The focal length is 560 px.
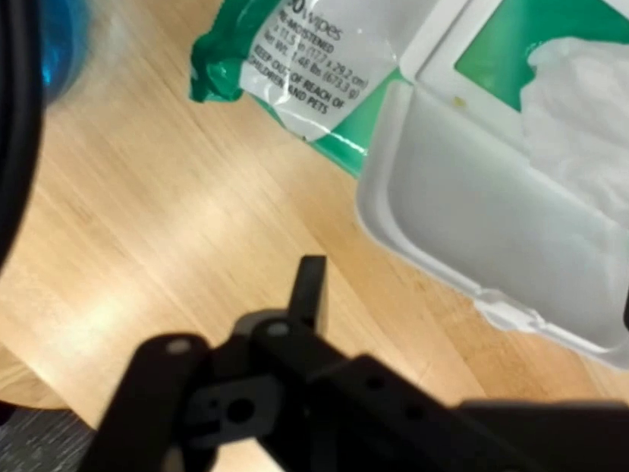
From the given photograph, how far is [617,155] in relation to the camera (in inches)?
6.07

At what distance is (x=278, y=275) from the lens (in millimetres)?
287

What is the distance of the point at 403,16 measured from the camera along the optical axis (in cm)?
16.9

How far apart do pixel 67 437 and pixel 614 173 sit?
6.941 ft

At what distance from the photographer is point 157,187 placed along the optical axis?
0.897ft

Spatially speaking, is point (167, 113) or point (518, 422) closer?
point (518, 422)

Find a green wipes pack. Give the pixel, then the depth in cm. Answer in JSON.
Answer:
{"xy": [317, 47], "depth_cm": 17.8}

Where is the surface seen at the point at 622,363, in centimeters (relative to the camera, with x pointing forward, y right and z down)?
(16.7, 9.7, 4.1)

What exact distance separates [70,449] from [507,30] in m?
2.15

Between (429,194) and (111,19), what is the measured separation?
0.525ft

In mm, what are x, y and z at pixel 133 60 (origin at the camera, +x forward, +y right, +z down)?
(246, -76, -75)

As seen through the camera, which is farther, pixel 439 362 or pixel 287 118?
pixel 439 362

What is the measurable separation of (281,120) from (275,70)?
20mm

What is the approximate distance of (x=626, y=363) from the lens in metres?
0.17

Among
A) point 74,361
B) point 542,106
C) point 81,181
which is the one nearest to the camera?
point 542,106

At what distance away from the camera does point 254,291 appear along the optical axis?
29.4 cm

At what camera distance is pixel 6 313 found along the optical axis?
0.32 meters

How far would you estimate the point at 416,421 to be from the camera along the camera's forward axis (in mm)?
84
